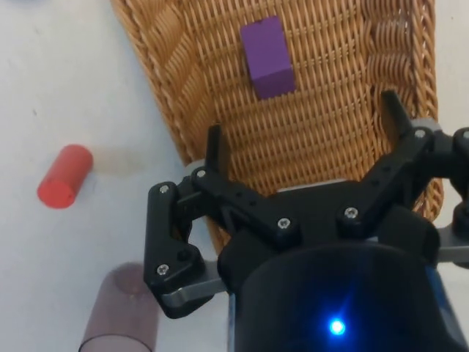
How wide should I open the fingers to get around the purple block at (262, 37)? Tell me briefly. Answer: The span of the purple block at (262, 37) from edge to edge is 0.030 metres.
